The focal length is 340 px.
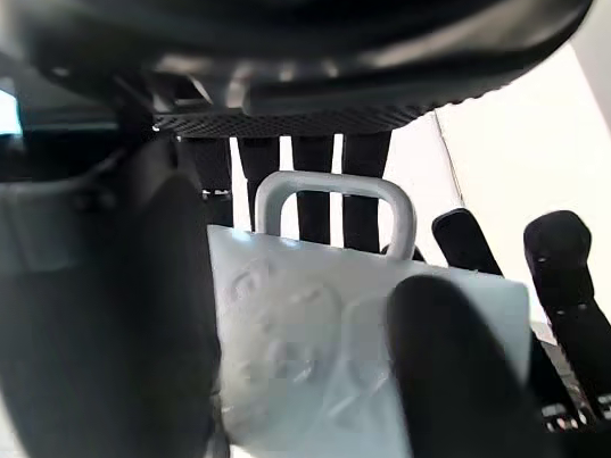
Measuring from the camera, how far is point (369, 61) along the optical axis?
48mm

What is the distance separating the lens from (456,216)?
0.174 metres

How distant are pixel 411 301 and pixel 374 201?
1.99 inches

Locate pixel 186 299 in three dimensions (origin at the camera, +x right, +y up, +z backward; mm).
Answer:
(-19, -11, -52)

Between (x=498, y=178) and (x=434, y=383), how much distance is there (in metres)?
0.491

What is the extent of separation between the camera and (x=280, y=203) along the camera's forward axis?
4.05 inches

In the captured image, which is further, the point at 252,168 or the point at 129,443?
the point at 252,168

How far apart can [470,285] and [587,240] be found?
67 mm

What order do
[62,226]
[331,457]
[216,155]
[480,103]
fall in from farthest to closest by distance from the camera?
[480,103] > [216,155] > [331,457] > [62,226]

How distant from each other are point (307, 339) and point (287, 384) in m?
0.010

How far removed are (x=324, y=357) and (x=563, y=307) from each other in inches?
3.76

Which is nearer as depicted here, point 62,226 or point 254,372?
point 62,226

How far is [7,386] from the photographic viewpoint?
0.131 ft

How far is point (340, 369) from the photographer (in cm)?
7.0

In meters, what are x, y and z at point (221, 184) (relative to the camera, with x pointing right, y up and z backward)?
(-0.029, 0.015, -0.115)

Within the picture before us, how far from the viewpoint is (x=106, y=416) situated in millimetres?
43

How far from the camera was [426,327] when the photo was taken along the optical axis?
0.064 meters

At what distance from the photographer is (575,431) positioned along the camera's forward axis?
78 mm

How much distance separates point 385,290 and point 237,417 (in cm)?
4.2

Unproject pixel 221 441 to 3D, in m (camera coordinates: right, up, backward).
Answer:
(-0.017, -0.043, -0.067)

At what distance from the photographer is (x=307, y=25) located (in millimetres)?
43

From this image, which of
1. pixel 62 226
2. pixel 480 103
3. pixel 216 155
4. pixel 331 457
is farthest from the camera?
pixel 480 103

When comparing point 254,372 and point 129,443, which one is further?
point 254,372
